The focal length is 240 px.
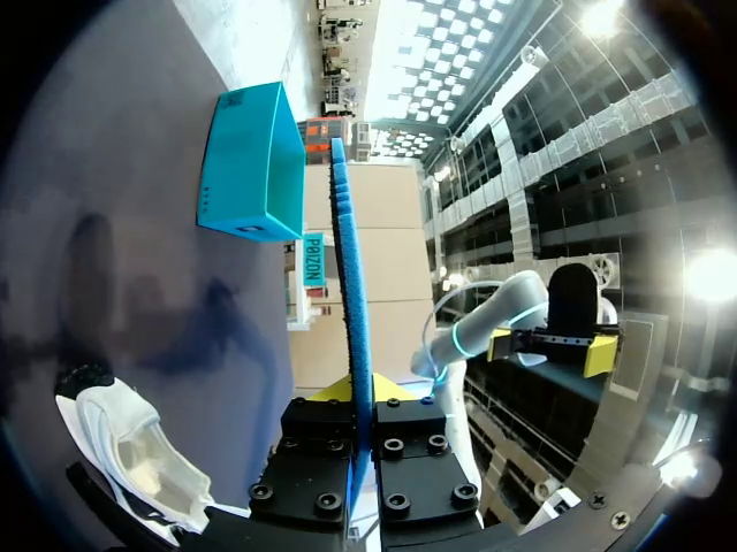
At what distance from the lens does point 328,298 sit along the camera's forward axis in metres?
2.294

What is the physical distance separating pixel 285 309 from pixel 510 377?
5.469 meters

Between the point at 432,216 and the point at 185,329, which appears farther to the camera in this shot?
the point at 432,216

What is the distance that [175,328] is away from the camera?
0.285 metres

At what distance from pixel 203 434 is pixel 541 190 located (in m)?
5.698

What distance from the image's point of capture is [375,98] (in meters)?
5.451

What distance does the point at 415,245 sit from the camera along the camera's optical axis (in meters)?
2.536

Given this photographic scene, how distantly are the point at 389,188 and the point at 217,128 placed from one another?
2.466m

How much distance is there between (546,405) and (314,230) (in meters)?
5.183

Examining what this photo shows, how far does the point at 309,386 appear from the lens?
7.045 feet

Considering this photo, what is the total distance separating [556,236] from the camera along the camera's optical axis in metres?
3.577

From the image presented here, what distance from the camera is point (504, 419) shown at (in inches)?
173.85

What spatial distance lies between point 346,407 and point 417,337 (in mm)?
2338

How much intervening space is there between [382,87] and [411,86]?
79.0 centimetres

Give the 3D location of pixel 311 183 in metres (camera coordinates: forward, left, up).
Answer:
(2.556, 0.622, 1.117)

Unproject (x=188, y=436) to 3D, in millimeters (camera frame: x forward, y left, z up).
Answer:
(250, 285, -247)

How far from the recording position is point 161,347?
9.60 inches

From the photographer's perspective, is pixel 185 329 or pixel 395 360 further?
pixel 395 360

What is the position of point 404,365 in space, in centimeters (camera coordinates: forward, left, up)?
(224.6, -37.1, -80.7)

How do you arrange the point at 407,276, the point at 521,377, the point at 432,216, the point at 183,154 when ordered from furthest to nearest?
the point at 432,216 → the point at 521,377 → the point at 407,276 → the point at 183,154

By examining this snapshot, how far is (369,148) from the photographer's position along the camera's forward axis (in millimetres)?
3839

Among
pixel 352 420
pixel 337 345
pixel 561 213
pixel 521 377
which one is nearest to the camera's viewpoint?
pixel 352 420
